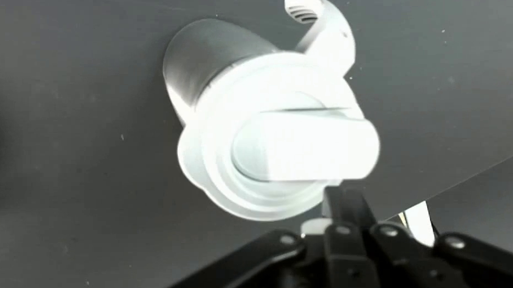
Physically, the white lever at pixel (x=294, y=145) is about 6.9 centimetres in length.
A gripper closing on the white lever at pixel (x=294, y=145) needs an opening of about 3.3 centimetres.
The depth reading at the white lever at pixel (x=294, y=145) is 18.7 centimetres.
